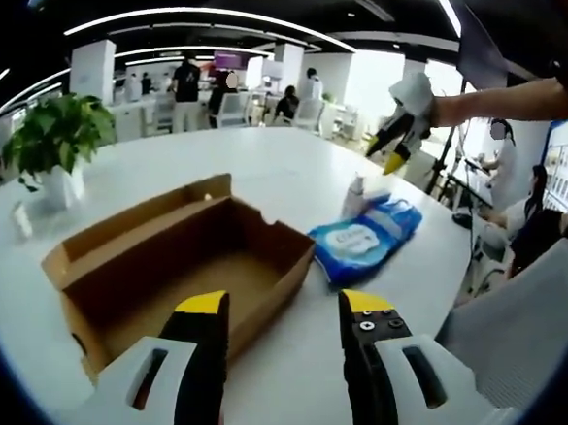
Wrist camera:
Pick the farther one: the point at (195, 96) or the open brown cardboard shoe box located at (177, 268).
The point at (195, 96)
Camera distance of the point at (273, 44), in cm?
524.8cm
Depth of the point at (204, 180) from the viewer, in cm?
35.3cm
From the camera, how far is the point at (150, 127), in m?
2.516m
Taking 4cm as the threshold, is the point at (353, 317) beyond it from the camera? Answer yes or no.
Yes
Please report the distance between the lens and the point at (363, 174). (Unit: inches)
28.4in
